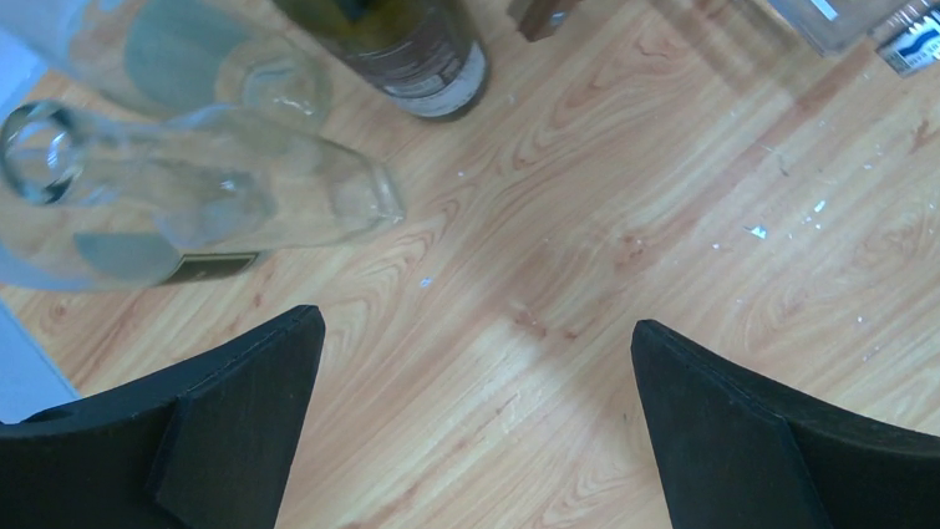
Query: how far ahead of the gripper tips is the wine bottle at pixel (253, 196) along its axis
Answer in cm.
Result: The wine bottle at pixel (253, 196): 7.8 centimeters.
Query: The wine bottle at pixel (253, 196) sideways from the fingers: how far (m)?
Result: My estimate is 0.094 meters to the left.
